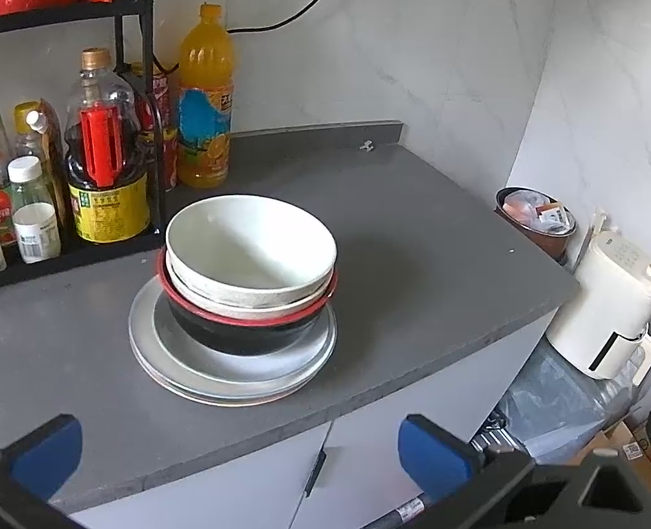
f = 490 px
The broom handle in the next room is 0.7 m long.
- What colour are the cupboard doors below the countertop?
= The cupboard doors are white.
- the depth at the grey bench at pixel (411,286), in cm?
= 63.9
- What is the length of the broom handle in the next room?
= 0.7 m
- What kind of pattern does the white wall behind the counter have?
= Grey marble-like veining
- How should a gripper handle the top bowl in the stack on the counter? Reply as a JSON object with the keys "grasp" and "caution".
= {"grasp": "pinch the rim of the top bowl and lift it straight up", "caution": "move slowly so the bowls and plates underneath do not shift or topple"}
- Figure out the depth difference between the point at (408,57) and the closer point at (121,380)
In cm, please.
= 51.0
